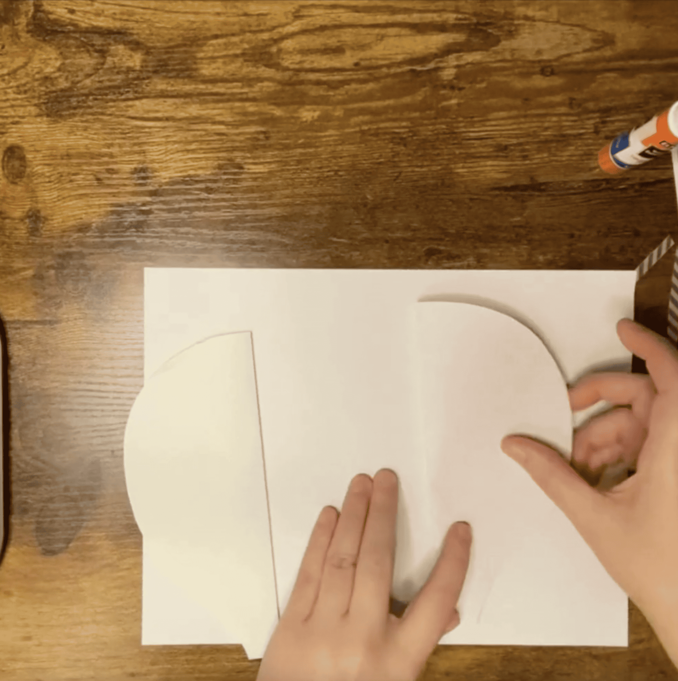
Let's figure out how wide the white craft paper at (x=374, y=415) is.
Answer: From the image, the width of the white craft paper at (x=374, y=415) is estimated at 301 mm.
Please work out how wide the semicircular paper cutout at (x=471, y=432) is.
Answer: Width-wise, the semicircular paper cutout at (x=471, y=432) comes in at 85 mm.
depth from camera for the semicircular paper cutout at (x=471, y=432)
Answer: From where the picture was taken, the semicircular paper cutout at (x=471, y=432) is about 503 mm away.
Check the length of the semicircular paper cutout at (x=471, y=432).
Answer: Lengthwise, the semicircular paper cutout at (x=471, y=432) comes in at around 180 mm.
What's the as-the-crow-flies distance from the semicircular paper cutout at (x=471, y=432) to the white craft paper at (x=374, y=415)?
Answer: A string stretched from the semicircular paper cutout at (x=471, y=432) to the white craft paper at (x=374, y=415) would measure 56 mm.
